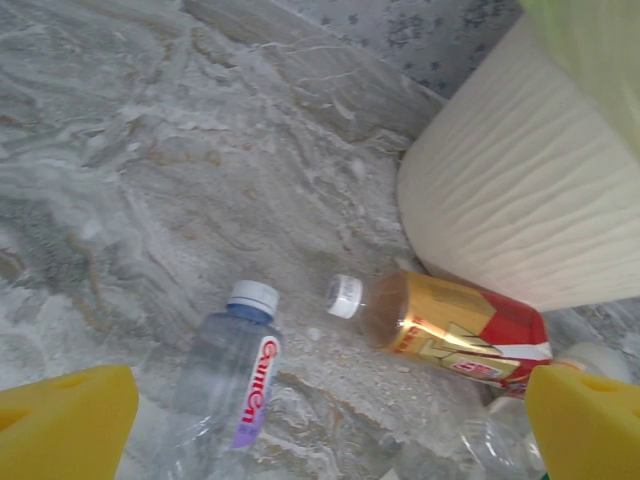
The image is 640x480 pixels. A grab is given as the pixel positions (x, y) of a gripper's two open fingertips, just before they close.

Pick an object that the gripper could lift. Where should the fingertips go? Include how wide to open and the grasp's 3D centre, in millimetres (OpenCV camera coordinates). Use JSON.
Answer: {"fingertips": [[173, 343], [284, 375]], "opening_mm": 75, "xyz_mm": [-60, 77, 252]}

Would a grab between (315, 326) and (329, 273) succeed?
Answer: Yes

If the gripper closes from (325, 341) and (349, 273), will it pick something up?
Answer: Yes

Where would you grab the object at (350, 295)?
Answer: [[327, 273], [340, 331]]

